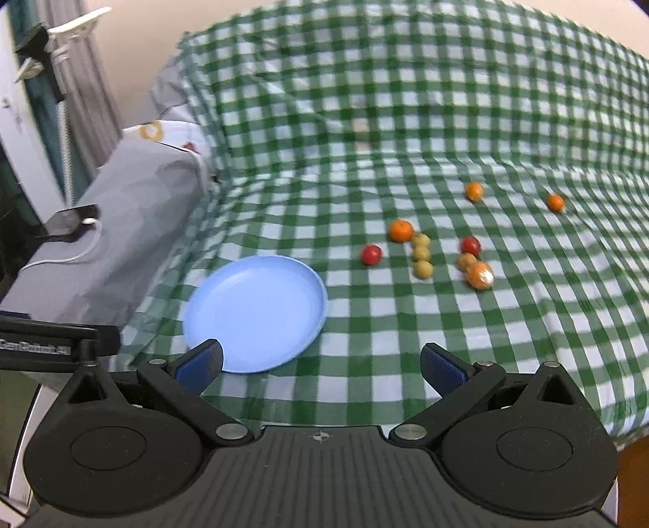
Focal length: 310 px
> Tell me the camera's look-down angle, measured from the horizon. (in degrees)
Roughly 45 degrees.
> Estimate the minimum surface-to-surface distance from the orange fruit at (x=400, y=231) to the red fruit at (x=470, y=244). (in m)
Roughly 0.081 m.
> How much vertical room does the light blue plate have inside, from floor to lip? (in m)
Roughly 0.020 m.
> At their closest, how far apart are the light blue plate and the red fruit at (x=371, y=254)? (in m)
Roughly 0.077 m.
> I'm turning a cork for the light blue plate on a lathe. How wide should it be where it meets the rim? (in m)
Roughly 0.188 m.
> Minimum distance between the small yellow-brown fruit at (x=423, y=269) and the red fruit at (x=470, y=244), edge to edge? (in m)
Roughly 0.072 m.
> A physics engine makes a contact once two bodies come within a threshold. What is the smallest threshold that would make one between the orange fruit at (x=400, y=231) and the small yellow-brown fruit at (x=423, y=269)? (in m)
Roughly 0.063 m.
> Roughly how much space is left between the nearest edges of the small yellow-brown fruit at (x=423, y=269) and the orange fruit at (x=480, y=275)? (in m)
Roughly 0.050 m.
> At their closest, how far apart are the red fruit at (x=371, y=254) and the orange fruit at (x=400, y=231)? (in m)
Roughly 0.041 m.
